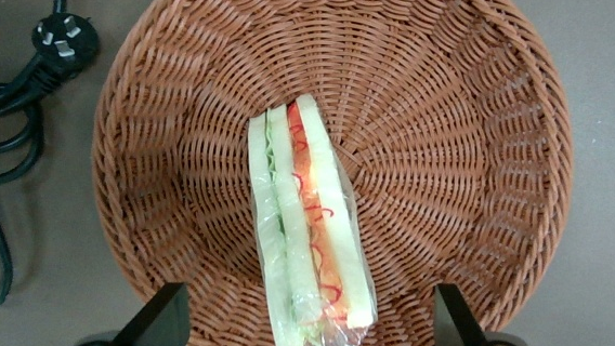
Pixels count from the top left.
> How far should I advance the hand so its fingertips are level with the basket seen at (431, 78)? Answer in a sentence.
The approach depth from the fingertips to the basket seen at (431, 78) is about 135 mm.
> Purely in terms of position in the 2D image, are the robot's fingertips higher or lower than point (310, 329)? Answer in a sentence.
The robot's fingertips are higher in the 2D image.
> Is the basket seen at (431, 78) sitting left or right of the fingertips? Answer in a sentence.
In the photo, the basket seen at (431, 78) is found to the right of the gripper.
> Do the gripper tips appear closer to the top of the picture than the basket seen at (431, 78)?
No.
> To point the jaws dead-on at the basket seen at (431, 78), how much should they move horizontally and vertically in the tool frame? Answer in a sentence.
To center the basket seen at (431, 78) on the tool axis, the gripper moves 70 mm right and 84 mm up.
